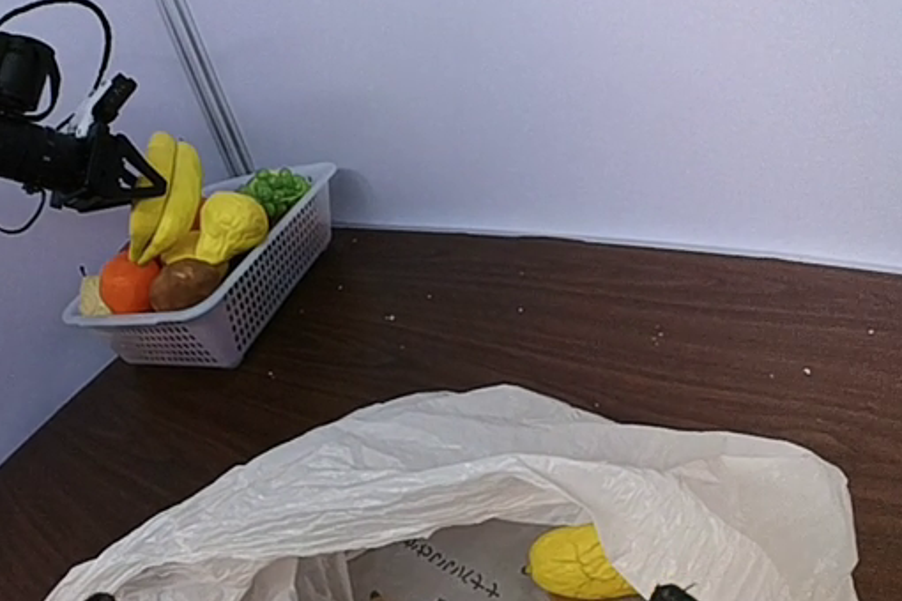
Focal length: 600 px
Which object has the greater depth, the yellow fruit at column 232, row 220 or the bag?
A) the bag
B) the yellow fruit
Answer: B
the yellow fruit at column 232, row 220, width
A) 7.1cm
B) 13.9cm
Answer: A
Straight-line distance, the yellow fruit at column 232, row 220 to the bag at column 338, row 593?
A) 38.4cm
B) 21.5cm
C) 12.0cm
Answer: A
